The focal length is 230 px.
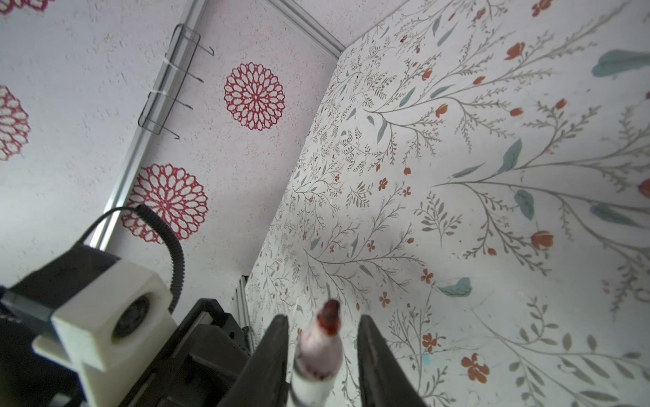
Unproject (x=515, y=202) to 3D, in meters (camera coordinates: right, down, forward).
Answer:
(0.146, 0.003, 0.172)

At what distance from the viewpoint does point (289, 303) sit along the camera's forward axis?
0.411 m

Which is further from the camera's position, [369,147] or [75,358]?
[369,147]

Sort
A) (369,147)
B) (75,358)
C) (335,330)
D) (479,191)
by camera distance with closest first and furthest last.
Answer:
(335,330), (75,358), (479,191), (369,147)

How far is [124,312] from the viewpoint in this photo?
99 mm

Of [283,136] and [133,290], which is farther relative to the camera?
[283,136]

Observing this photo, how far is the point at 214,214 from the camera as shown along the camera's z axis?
0.671 meters

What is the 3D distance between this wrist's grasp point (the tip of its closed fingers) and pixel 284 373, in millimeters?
22

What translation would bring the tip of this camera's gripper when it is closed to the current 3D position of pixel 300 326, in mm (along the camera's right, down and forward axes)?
(-35, 140, 263)

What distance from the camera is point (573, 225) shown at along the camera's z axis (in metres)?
0.141

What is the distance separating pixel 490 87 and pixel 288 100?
1.877 ft

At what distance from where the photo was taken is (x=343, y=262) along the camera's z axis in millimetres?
321

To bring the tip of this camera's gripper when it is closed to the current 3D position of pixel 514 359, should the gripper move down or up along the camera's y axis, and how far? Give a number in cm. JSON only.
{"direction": "down", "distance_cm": 4.6}

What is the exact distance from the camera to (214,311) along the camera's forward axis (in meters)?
0.176

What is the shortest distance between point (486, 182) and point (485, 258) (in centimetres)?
6.1

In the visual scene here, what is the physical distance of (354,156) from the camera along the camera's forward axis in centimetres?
39.3

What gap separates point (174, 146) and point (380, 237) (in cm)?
58.9

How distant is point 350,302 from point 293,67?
641 mm

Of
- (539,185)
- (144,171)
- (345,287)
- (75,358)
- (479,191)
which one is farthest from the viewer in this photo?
(144,171)

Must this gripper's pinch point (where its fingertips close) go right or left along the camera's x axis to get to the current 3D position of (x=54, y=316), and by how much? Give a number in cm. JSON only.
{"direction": "left", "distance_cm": 10.2}

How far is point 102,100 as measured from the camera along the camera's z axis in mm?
525

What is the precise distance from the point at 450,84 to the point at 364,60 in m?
0.289

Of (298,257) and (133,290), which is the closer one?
(133,290)

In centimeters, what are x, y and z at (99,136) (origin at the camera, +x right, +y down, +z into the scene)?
(-52.8, -13.6, 53.5)

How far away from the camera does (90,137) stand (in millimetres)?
529

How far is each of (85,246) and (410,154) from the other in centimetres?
29.3

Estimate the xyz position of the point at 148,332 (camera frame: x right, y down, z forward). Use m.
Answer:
(-0.086, 0.062, 0.111)
